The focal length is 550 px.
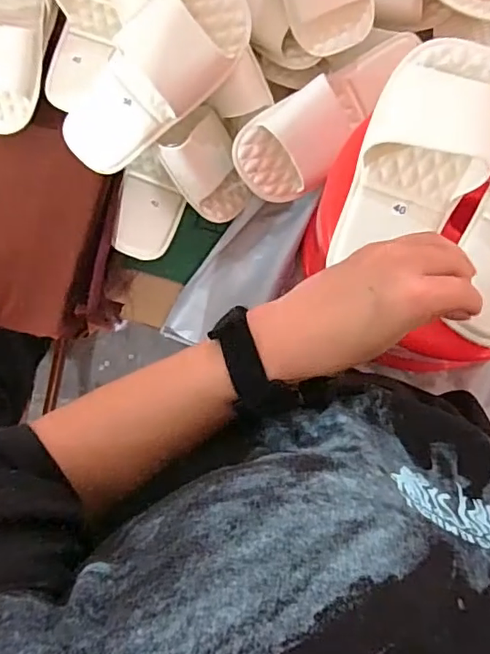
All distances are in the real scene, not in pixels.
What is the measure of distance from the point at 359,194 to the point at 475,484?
26.2cm

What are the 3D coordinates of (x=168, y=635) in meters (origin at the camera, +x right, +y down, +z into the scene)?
(-0.024, 0.096, 0.176)

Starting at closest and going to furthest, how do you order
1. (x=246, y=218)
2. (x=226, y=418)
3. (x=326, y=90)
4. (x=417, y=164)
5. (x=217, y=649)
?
(x=217, y=649) → (x=226, y=418) → (x=417, y=164) → (x=326, y=90) → (x=246, y=218)

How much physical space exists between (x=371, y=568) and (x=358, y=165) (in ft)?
1.153

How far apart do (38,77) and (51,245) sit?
19.7cm

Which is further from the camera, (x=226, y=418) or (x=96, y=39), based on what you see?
(x=96, y=39)

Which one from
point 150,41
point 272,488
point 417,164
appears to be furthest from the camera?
point 150,41

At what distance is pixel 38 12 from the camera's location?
641 mm

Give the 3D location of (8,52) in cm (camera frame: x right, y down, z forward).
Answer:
(-26.8, -31.2, 61.9)

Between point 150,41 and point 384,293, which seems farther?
point 150,41

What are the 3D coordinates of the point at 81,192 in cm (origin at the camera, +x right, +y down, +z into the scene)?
(-20.0, -16.6, 67.4)

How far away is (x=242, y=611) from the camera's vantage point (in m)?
0.186

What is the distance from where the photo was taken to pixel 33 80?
632mm

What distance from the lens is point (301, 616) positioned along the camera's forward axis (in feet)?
0.615

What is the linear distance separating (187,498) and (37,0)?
2.105ft

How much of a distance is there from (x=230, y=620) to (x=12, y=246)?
1.989 ft

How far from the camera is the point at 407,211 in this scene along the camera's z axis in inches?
17.92

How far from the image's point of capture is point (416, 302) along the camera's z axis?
0.304 meters

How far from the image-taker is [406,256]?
31.0 cm

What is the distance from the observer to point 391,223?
0.458 meters

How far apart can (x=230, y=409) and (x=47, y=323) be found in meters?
0.433

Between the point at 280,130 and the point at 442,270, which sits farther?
the point at 280,130

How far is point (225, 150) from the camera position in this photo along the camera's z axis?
2.192ft
